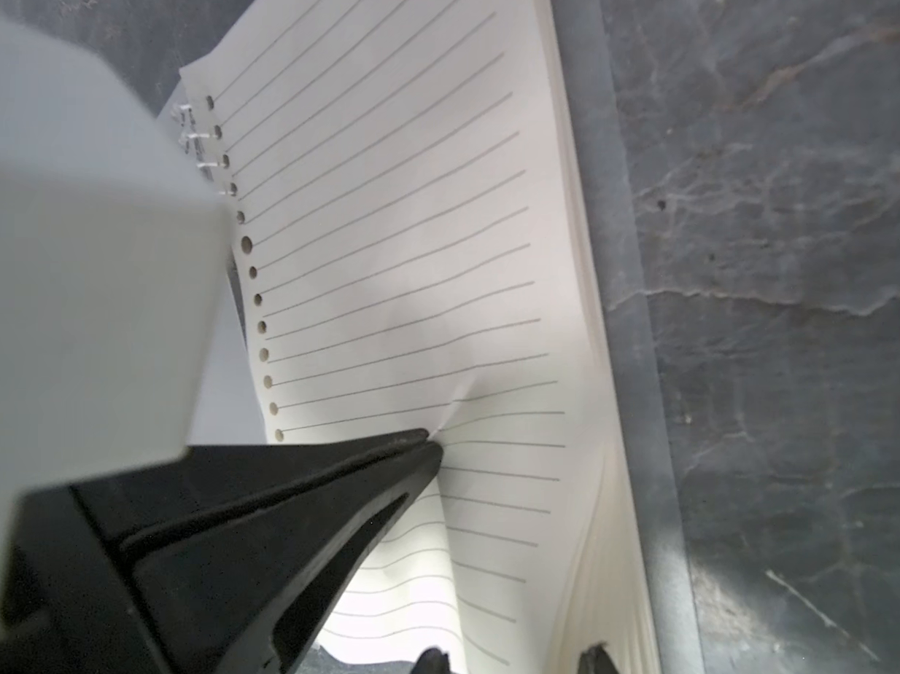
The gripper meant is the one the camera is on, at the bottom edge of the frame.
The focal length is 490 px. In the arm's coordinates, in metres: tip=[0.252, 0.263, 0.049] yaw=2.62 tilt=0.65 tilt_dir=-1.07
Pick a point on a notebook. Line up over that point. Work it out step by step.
Notebook: at (379, 126)
Where the gripper would land: (589, 592)
Error right in the image ~ -0.068 m
Error up in the image ~ 0.114 m
Image right, in the arm's axes = (cos(yaw), sin(yaw)) = (cos(2.62), sin(2.62)) = (-0.867, 0.498)
Image up, in the arm's axes = (-sin(yaw), cos(yaw)) = (-0.498, -0.867)
Move = error right * image right + error up * image up = -0.068 * (-0.867, 0.498) + 0.114 * (-0.498, -0.867) = (0.002, -0.133) m
Target = tip + move = (0.252, 0.263) + (0.002, -0.133) = (0.254, 0.130) m
Distance to move = sqrt(0.002**2 + (-0.133)**2) = 0.133 m
Lined up before the move (within 0.02 m)? 0.133 >= 0.02, so no
